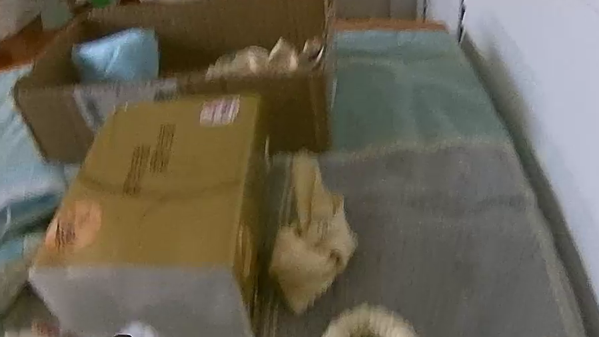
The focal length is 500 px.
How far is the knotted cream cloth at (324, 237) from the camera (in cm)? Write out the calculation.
True size ~ 3.8 cm
Edges: (280, 228), (355, 244)
Size in the image = sqrt((355 - 280)**2 + (244 - 228)**2) = 77 px
Depth = focal length * true size / size in the image = 500 * 3.8 / 77 = 24.7 cm
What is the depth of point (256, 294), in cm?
23.1
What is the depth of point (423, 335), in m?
0.220
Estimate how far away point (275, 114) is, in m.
0.299
